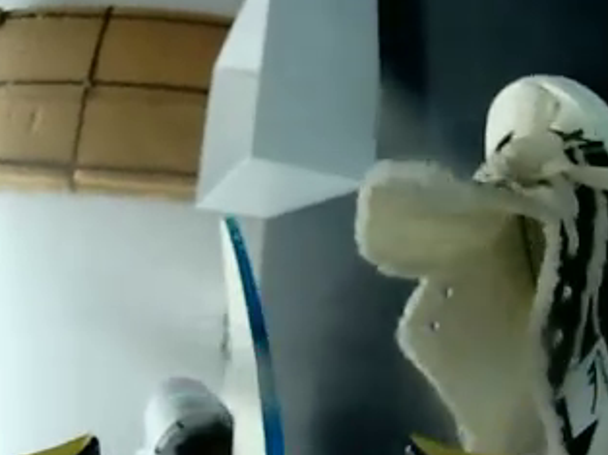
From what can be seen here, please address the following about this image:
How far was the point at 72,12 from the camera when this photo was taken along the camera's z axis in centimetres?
135.8

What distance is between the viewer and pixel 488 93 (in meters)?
0.293

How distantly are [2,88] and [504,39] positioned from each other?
166.8 centimetres

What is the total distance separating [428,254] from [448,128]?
0.190 meters

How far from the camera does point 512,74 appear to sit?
0.888ft

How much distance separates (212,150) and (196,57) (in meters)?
1.003

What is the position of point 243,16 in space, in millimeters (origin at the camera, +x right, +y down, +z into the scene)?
(-82, -327, 566)

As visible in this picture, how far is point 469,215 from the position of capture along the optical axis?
0.187 m

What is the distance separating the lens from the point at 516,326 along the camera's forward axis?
19.8cm

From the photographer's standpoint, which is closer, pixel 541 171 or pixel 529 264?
pixel 541 171

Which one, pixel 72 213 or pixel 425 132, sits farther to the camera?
pixel 72 213

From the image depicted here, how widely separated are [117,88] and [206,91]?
340mm

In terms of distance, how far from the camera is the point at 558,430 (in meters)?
0.128

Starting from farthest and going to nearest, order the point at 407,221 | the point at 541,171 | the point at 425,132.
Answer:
the point at 425,132, the point at 407,221, the point at 541,171

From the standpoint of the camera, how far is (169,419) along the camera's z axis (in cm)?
33.2

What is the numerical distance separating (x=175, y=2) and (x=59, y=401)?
1.722 meters

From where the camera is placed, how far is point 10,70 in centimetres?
124.6

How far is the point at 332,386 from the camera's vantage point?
1.519 ft

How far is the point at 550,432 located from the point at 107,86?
5.322 ft

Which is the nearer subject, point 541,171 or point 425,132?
point 541,171

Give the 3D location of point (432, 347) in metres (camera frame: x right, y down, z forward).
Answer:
(0.065, 0.057, 0.192)

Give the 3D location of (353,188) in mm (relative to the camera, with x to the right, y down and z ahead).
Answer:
(57, -45, 473)

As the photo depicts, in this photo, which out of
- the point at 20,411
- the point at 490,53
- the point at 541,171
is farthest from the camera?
the point at 20,411
